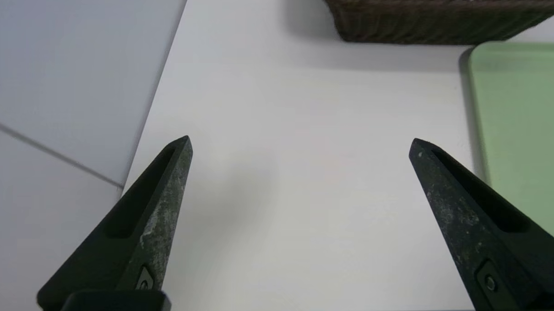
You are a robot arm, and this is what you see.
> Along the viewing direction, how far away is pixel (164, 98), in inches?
Around 16.6 in.
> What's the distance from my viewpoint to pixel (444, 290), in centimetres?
It's roughly 28.4 cm from the lens.
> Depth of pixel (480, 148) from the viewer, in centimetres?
It's about 33.9 cm away.
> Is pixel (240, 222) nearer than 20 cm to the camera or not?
no
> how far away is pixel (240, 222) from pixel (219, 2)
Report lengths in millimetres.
Close to 372 mm.
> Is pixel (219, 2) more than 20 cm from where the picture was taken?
yes
